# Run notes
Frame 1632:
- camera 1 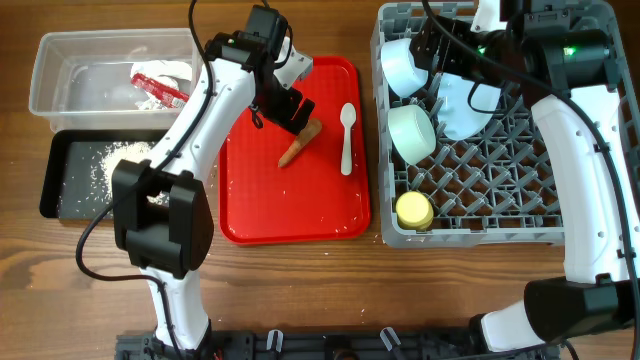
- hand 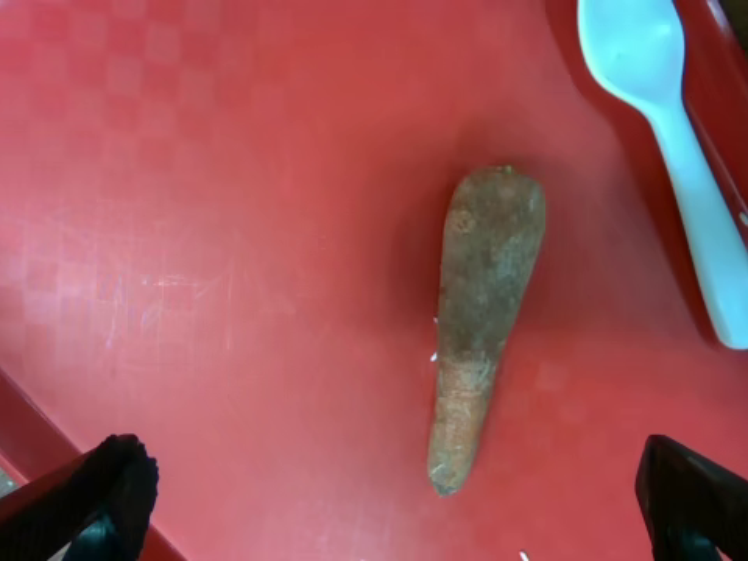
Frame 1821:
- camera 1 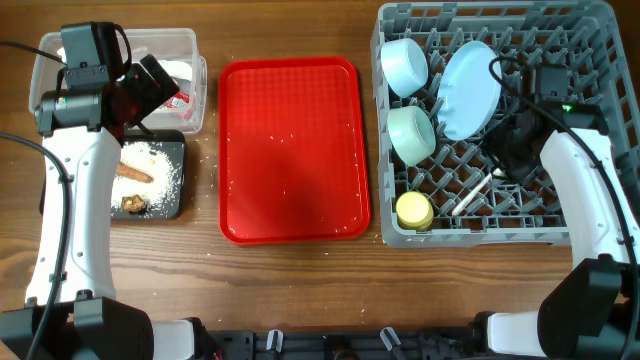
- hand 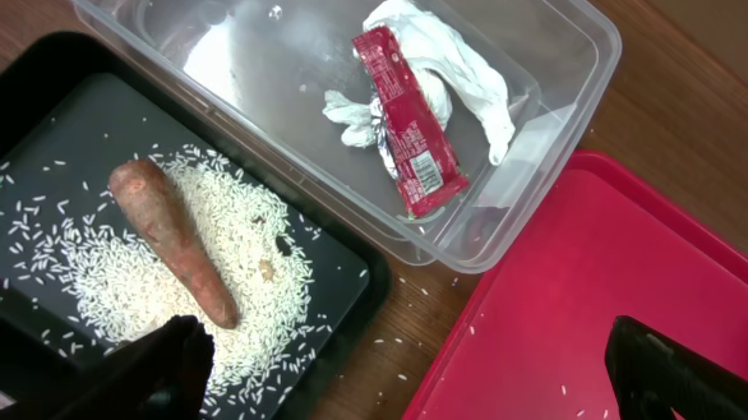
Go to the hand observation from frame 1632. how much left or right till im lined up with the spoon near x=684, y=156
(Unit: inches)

right 4.1

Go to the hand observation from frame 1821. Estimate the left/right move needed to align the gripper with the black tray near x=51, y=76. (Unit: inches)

left 9.5

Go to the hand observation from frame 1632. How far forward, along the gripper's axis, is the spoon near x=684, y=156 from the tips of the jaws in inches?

4.3

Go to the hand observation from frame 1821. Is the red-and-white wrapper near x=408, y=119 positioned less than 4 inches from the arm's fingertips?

no

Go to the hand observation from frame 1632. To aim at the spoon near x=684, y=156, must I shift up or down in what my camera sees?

up

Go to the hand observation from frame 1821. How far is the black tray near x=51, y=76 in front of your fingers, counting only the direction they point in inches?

8.3

